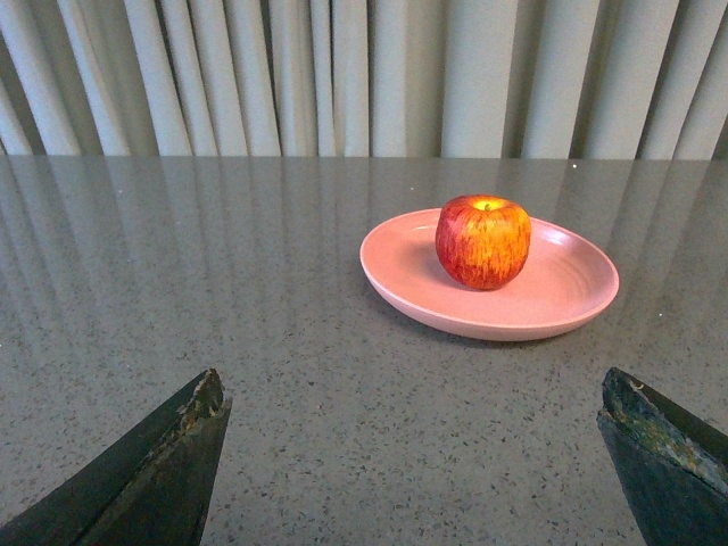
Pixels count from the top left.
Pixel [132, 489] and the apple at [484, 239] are 11 inches apart.
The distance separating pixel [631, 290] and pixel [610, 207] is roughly 8 inches.
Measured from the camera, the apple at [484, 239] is 13 inches away.
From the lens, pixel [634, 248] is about 17 inches away.
